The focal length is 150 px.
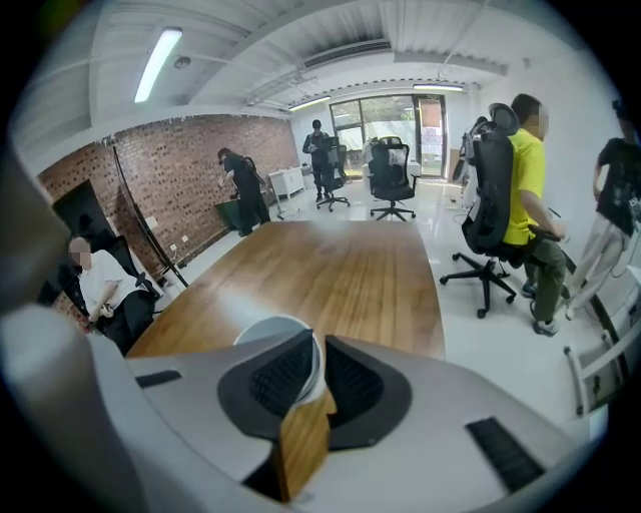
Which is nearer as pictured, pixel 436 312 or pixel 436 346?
pixel 436 346

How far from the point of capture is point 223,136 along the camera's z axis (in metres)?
2.428

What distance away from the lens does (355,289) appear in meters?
0.273

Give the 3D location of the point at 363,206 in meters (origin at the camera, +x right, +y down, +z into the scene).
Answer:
(0.811, -0.889, 2.631)

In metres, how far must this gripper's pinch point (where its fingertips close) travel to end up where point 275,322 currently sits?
0.032

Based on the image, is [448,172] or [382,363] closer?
[382,363]

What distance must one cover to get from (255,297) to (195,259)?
2.901 meters

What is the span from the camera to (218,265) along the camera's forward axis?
43.7 centimetres

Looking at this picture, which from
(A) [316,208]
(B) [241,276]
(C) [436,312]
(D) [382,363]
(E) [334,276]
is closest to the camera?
(D) [382,363]

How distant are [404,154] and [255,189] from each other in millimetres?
2273

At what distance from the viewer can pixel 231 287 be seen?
33.8 cm

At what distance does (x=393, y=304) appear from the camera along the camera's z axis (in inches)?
9.09

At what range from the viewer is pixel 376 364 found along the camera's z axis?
2.90 inches

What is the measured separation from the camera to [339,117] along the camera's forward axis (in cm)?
383.0

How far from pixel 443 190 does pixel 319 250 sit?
13.777ft

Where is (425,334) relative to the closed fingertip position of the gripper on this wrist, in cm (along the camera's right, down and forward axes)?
(16.0, 6.0, 7.0)

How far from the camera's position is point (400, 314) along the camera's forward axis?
21.3cm

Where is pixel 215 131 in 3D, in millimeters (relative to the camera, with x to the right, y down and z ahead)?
(-2137, -2572, 2239)

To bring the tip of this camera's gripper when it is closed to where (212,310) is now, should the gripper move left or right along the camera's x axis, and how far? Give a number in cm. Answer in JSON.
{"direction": "left", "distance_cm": 22.8}

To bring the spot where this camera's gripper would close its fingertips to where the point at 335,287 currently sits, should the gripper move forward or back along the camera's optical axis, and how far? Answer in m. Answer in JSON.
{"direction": "forward", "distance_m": 0.180}

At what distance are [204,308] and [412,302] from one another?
430 mm

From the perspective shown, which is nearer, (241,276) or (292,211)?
(241,276)

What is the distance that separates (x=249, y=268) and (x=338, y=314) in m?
0.277

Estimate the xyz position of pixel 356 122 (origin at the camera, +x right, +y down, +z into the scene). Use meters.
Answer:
(1.177, -4.186, 3.781)

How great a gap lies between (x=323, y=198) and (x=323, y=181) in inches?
36.78

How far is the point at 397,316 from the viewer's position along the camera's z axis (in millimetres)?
212

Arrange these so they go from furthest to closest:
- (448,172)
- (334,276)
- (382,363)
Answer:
(448,172)
(334,276)
(382,363)
